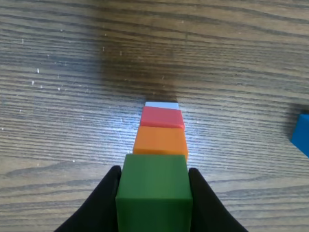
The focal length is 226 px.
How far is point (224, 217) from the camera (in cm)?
6.5
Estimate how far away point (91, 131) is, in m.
0.187
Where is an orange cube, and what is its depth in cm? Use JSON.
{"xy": [161, 142], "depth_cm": 11.2}
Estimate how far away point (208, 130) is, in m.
0.185
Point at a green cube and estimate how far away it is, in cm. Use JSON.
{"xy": [154, 187], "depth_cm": 8.0}
